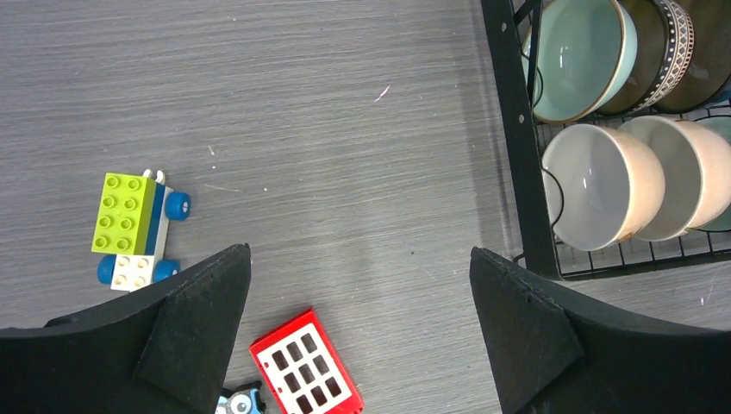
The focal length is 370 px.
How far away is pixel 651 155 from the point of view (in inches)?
11.83

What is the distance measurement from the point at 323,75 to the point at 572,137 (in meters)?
0.26

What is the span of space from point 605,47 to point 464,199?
0.18m

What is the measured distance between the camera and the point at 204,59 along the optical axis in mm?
384

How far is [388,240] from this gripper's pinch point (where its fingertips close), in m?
0.23

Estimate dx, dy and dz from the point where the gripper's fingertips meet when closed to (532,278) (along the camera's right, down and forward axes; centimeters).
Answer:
(4.9, 0.1, -4.5)

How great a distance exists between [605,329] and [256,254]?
335 mm

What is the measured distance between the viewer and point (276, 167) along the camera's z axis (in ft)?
1.24

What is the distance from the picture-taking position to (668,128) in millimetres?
313

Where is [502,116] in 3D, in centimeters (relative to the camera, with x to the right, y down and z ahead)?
(14.2, -9.6, 38.4)

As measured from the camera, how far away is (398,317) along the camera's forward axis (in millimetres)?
371

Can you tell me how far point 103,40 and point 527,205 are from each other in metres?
0.45

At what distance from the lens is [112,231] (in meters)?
0.29

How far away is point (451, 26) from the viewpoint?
420 mm

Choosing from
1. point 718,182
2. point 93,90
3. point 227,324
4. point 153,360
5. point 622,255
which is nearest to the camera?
point 153,360

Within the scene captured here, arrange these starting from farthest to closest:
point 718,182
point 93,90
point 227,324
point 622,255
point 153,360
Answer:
1. point 622,255
2. point 93,90
3. point 718,182
4. point 227,324
5. point 153,360

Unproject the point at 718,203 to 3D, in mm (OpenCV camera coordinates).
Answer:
(287, -5, 300)

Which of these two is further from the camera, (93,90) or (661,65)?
(93,90)

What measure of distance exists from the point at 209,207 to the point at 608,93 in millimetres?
377

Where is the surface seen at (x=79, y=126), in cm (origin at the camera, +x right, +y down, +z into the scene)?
(-28.0, -8.2, 36.2)

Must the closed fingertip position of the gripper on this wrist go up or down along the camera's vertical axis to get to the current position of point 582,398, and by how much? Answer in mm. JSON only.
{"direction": "down", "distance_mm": 19}

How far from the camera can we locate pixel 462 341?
1.229ft

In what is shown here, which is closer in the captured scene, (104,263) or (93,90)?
(104,263)

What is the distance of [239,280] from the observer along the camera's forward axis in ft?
0.45

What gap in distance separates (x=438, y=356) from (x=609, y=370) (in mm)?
330

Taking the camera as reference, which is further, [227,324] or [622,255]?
[622,255]

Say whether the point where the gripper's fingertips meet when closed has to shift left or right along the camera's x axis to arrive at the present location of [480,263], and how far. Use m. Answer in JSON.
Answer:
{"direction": "right", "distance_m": 0.044}
